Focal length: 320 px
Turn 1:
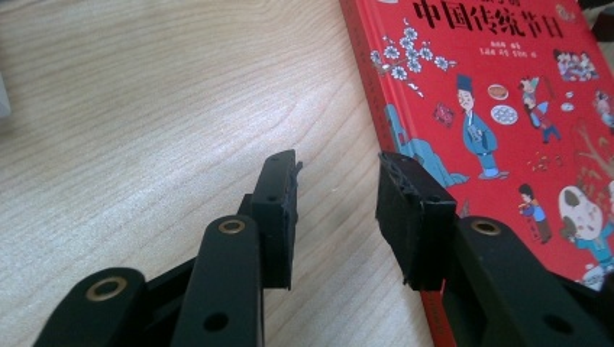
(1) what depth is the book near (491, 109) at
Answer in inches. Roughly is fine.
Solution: It's about 6 inches away.
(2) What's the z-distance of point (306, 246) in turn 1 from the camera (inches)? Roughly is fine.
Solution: Looks like 4 inches.
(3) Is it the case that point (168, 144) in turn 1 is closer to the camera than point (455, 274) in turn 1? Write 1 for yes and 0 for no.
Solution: 0
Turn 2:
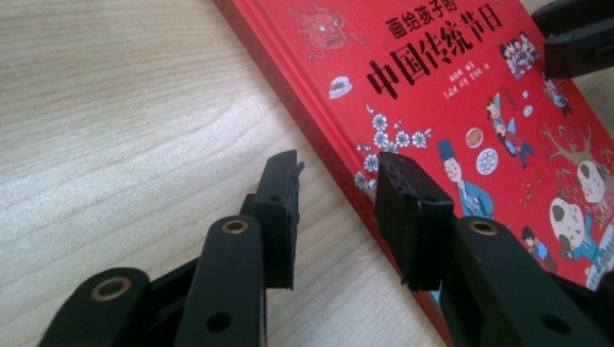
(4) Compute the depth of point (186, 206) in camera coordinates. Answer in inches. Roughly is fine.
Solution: Its depth is about 4 inches.
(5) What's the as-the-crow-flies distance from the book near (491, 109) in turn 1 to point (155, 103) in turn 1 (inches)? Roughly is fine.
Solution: Just about 6 inches.
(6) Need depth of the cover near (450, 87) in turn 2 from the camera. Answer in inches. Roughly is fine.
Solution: About 5 inches.
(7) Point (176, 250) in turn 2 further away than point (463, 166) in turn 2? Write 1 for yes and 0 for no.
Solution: 0
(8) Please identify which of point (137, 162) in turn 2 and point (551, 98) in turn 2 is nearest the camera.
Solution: Point (137, 162) in turn 2 is nearer.
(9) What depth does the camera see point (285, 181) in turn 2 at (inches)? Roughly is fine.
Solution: Looks like 3 inches.
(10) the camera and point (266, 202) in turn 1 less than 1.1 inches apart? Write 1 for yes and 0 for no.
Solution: 0
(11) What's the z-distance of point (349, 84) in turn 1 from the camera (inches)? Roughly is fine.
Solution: I'd estimate 5 inches.
